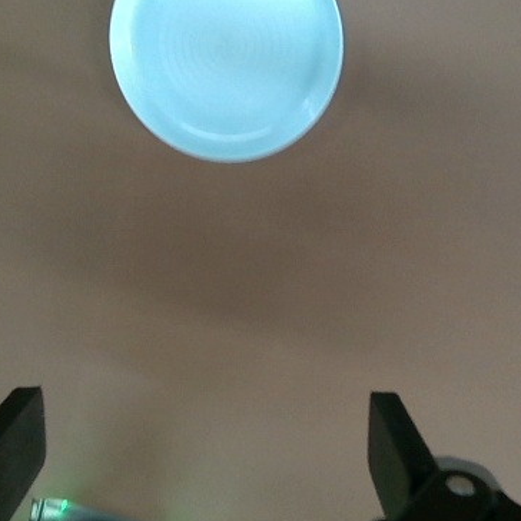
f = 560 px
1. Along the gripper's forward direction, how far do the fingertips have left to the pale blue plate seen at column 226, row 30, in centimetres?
Approximately 30.4 cm.
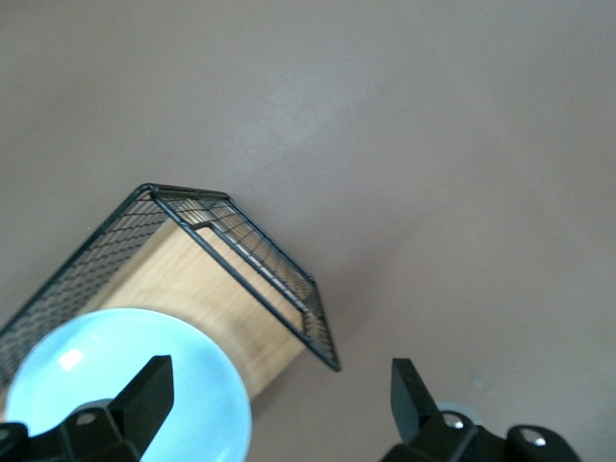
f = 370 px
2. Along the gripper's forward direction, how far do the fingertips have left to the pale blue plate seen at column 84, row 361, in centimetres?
Approximately 12.9 cm.
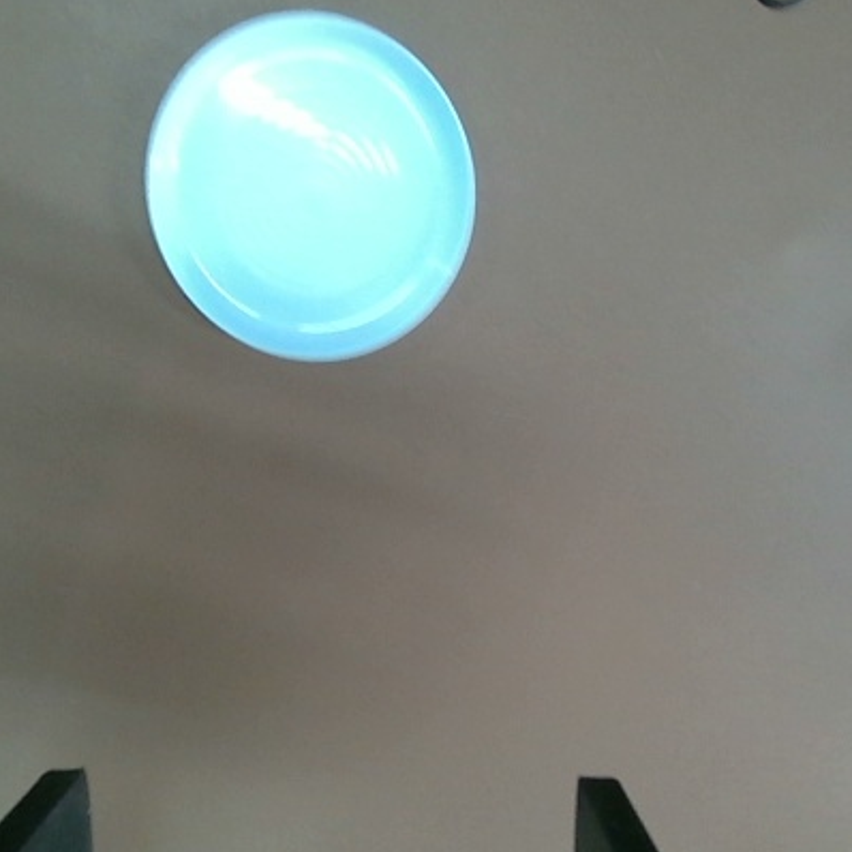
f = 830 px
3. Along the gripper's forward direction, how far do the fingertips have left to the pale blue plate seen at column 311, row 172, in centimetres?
Approximately 34.0 cm.
